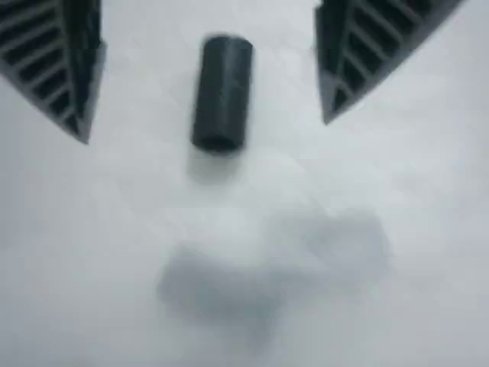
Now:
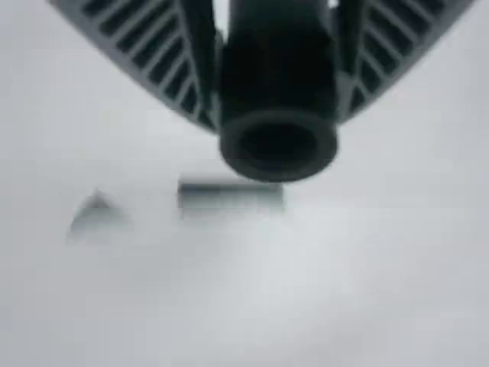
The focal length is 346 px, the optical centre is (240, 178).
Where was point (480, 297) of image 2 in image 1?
[448, 244]
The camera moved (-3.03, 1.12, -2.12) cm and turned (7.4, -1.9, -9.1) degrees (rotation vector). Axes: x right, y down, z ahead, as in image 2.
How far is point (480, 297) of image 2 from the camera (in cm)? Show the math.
Same point in image 1: (448, 244)
Lens distortion: small
Without the rotation = (448, 244) rotated by (-7.4, 1.9, 9.1) degrees = (455, 329)
Disparity in y = 329 - 297 = 32 px
Pixels from centre = 329 - 178 = 151 px
Depth = (focal length * move down - pixels from centre * move ahead) / disparity = (346 * 1.12 - 151 * (-2.12)) / 32 = (387.52 - (-320.12)) / 32 = 707.64 / 32 = 22.1 cm
